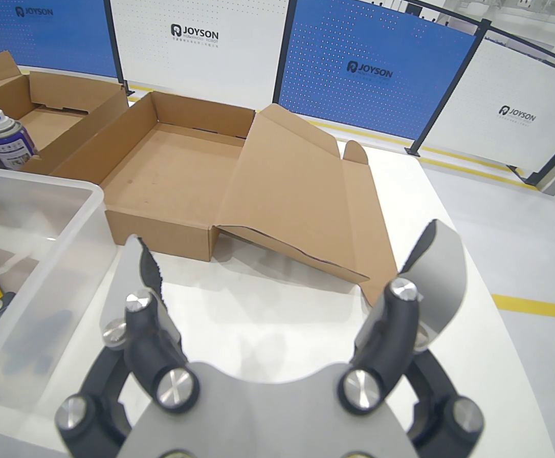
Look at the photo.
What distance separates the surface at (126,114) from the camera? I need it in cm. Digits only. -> 40.1
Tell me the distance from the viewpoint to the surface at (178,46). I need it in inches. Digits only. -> 80.1
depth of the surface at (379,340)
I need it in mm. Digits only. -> 72
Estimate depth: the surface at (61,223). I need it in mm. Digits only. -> 273
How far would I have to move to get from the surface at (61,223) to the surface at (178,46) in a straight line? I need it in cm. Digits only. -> 245.0
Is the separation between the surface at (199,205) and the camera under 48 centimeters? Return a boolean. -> True
